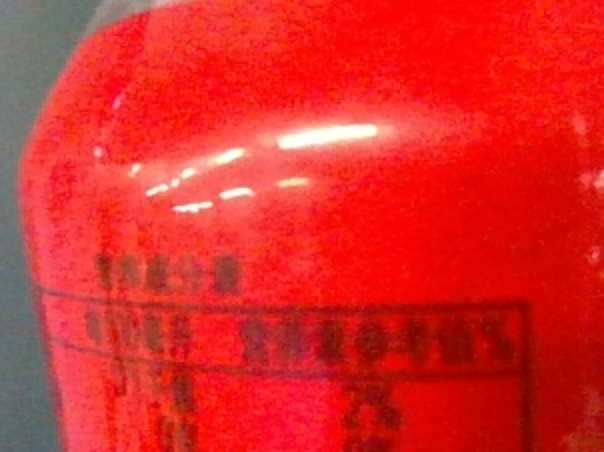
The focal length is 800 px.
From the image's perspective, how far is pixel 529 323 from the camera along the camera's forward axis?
5.8cm

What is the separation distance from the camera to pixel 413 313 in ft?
0.190

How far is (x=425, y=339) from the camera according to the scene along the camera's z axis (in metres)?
0.058

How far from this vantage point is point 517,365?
58 mm
